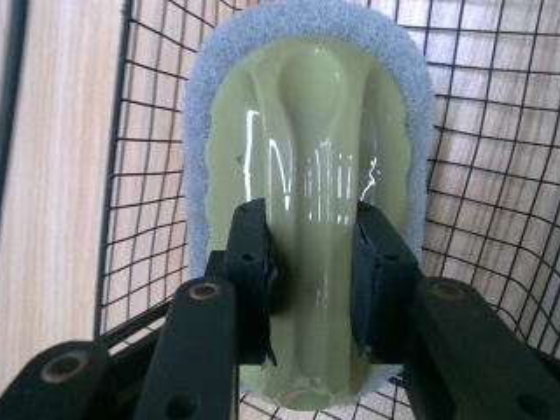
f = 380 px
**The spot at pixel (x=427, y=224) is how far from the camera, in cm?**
16.8

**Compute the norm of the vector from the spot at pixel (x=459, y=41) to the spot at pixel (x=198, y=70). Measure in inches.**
4.2

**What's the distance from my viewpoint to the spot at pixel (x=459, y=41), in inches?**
6.1

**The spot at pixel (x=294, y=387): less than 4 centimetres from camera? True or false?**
false

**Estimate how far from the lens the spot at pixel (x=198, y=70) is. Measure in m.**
0.124

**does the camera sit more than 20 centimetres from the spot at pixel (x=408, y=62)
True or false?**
false

